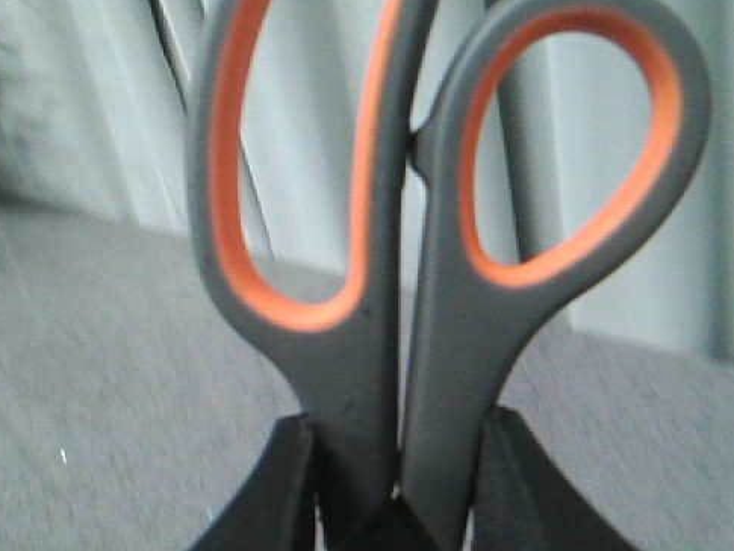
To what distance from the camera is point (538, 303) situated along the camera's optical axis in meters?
0.11

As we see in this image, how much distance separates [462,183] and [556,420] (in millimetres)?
382

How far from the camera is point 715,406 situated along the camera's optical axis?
45.0 centimetres

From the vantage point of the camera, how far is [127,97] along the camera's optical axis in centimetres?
75.3

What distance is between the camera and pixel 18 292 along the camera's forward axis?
0.75m

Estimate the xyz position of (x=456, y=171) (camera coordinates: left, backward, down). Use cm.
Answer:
(-1.3, -10.7, -1.5)

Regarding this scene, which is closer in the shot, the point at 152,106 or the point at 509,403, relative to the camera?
the point at 509,403

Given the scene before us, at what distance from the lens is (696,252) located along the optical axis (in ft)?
1.56

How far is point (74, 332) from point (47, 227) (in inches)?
11.58

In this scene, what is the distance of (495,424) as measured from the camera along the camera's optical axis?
0.10 metres

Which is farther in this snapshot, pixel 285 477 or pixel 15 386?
pixel 15 386

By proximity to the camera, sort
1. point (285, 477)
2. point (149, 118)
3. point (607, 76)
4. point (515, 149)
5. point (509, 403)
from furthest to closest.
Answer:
point (149, 118) → point (515, 149) → point (509, 403) → point (607, 76) → point (285, 477)

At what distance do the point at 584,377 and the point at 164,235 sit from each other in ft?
1.67

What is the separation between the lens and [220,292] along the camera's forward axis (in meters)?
0.11

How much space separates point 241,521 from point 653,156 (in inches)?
2.93

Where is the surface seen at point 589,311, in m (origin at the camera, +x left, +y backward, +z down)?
(-0.161, -0.530, 0.026)

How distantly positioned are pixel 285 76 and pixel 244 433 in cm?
28.6

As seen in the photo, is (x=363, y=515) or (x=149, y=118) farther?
(x=149, y=118)

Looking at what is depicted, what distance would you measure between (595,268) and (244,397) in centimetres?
44.8

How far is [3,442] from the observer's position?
1.731 ft

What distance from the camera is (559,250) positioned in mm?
108

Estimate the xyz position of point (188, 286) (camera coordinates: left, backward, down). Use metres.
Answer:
(0.167, -0.703, 0.011)

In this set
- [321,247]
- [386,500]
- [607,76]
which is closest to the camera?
[386,500]
